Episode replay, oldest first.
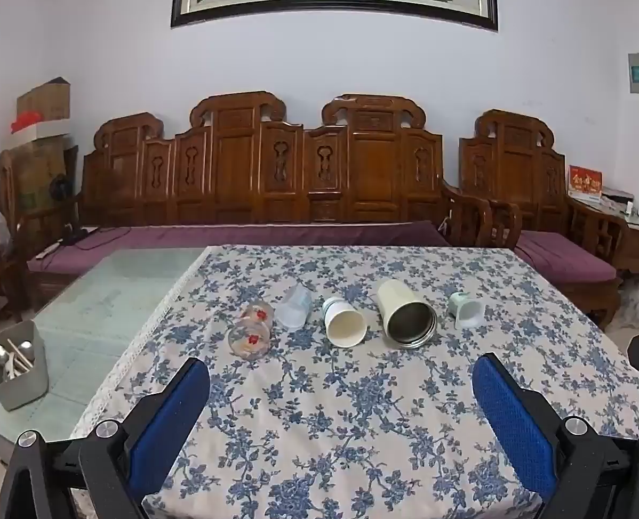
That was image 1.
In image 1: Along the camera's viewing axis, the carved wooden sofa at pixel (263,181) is 1.61 m out.
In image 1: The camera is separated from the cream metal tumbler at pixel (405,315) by 0.54 m.
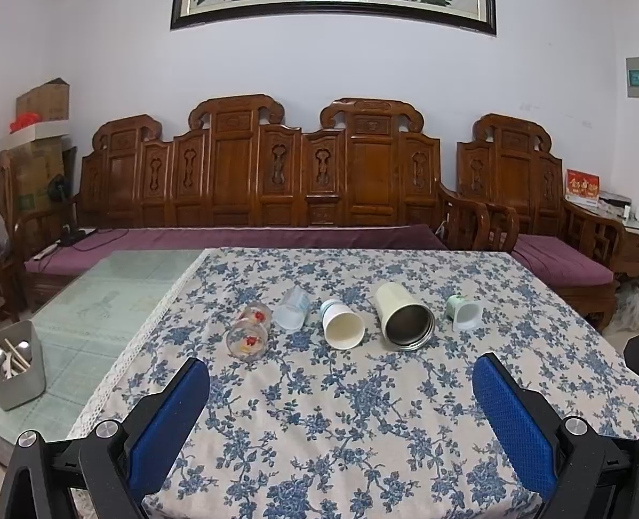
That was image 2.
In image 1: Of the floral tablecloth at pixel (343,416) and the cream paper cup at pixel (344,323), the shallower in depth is the floral tablecloth.
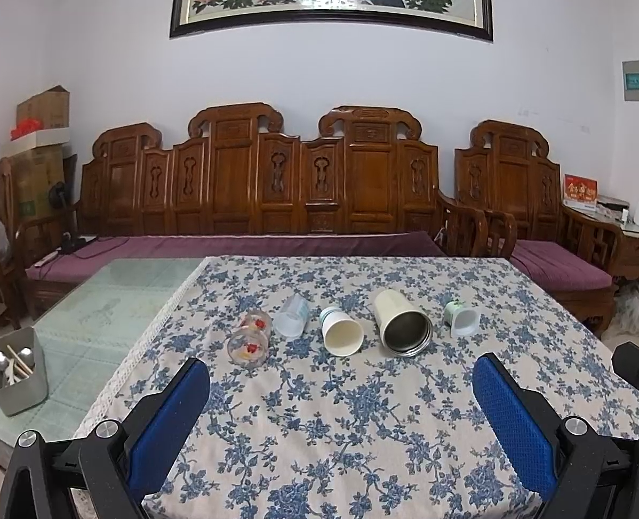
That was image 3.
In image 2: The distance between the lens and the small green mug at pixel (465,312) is 0.59 m.
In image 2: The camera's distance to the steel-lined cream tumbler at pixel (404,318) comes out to 0.54 m.
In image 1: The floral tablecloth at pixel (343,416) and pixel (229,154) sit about 1.50 m from each other.
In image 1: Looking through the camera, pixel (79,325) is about 0.59 m away.
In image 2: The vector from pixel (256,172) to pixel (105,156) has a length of 1.00 m.
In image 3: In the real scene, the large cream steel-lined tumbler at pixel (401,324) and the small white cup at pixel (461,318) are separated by 0.14 m, point to point.
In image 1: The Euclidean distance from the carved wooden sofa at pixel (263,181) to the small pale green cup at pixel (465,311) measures 1.27 m.
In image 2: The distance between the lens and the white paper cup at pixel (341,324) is 0.54 m.
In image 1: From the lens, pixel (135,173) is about 1.64 m away.
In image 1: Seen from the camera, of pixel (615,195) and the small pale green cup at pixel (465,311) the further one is pixel (615,195).
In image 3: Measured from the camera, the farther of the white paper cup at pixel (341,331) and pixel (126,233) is pixel (126,233).
